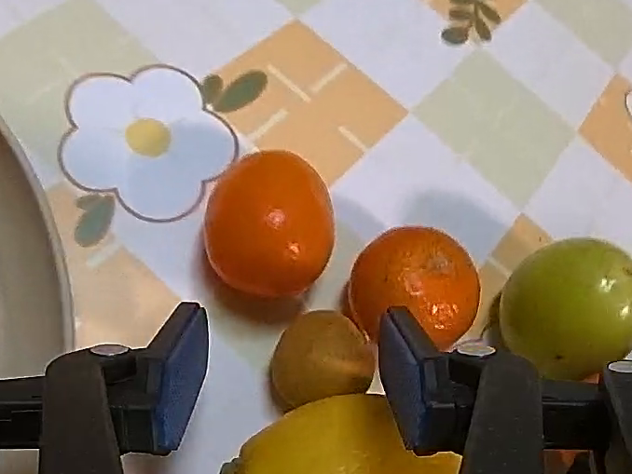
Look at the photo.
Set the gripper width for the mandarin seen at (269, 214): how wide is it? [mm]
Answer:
About 35 mm, judging by the image.
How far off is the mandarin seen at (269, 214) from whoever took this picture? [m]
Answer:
Around 0.182 m.
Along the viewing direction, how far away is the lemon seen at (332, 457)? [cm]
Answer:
Estimated at 13.7 cm.
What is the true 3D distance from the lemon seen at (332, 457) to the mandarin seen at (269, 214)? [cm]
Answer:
About 6.7 cm apart.
